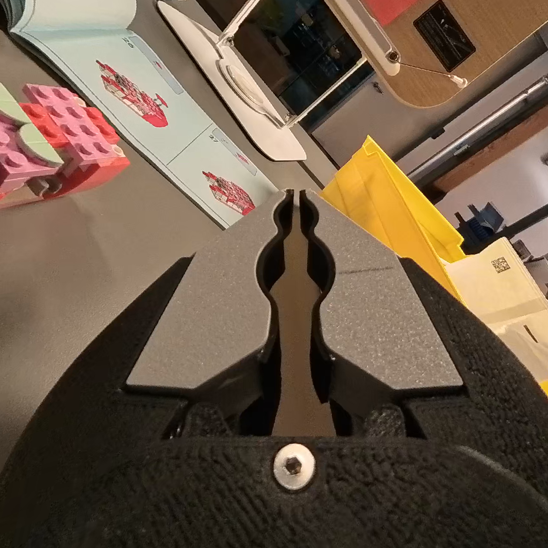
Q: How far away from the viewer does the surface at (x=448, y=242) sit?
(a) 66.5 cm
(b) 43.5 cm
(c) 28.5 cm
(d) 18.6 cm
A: (b)
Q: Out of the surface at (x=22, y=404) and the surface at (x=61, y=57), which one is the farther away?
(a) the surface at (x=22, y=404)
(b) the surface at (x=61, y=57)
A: (b)
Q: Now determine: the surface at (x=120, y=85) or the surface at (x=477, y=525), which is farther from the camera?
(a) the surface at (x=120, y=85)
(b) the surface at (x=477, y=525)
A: (a)
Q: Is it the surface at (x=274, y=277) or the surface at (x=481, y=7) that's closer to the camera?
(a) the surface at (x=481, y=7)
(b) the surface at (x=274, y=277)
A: (b)
